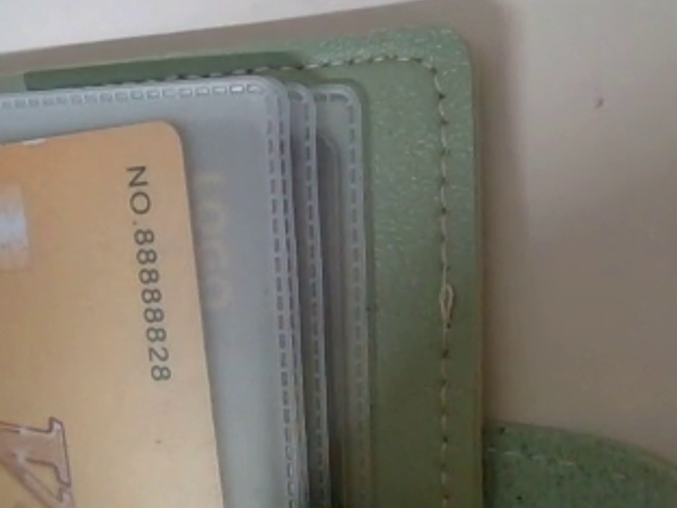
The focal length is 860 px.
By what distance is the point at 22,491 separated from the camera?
107 millimetres

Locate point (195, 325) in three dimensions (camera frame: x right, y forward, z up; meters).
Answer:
(-0.016, 0.094, -0.008)

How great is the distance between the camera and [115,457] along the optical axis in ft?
0.33

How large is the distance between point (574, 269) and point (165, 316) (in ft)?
0.14

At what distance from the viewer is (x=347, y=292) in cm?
9.1

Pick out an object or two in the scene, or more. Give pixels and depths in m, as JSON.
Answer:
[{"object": "card holder", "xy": [429, 284], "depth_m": 0.089}]

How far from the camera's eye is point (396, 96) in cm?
9.0

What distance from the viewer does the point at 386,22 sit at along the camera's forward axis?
93 mm

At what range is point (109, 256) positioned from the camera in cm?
9.6

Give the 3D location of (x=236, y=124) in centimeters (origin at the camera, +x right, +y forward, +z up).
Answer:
(-1.1, 9.0, 1.4)

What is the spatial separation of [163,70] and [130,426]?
4.3 centimetres

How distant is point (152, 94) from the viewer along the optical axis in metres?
0.09

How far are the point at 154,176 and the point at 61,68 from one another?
29 millimetres

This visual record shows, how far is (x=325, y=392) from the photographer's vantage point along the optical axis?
9.2cm

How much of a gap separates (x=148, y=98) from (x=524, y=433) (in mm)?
54
